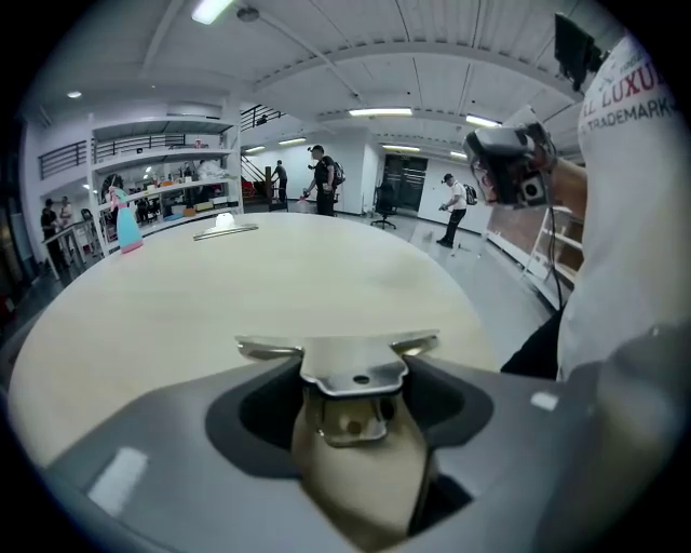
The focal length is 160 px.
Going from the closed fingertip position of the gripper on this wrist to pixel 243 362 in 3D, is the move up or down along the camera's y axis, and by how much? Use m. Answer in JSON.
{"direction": "down", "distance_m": 0.023}

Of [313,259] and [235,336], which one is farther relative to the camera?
[313,259]

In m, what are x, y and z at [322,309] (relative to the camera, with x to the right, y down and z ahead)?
(-0.028, 0.036, 0.177)

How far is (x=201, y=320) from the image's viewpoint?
13.8 cm

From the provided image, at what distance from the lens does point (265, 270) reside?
23.7 cm

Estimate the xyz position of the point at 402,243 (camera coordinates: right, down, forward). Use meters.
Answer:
(0.143, -0.088, 0.413)

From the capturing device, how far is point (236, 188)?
78.98 inches

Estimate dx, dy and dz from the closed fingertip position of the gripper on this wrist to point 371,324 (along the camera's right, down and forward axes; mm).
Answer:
(17, -4, 53)

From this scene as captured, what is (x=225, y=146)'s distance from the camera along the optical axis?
1652 mm

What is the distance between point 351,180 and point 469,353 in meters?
5.48

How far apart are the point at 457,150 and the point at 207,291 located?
242.54 inches

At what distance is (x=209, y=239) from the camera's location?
342 millimetres

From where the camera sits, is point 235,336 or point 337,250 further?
point 337,250

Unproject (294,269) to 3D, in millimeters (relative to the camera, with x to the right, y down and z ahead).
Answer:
(-84, -11, 247)

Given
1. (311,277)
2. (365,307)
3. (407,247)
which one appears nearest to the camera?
(365,307)

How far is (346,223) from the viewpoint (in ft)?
1.84

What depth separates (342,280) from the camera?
23.3 centimetres

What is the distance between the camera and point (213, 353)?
110mm

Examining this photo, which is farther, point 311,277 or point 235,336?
point 311,277

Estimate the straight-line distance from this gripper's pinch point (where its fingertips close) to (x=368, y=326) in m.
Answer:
0.05

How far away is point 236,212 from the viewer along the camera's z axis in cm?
211.5

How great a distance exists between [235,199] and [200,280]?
2566mm

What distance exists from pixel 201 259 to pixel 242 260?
9.5 cm

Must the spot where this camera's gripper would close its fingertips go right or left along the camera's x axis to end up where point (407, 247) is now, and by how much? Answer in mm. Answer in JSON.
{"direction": "right", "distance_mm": 141}

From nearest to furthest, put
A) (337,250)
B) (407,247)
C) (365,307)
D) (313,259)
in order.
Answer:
(365,307) → (313,259) → (337,250) → (407,247)

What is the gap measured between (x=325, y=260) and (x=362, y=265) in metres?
0.07

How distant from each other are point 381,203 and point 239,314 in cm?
446.0
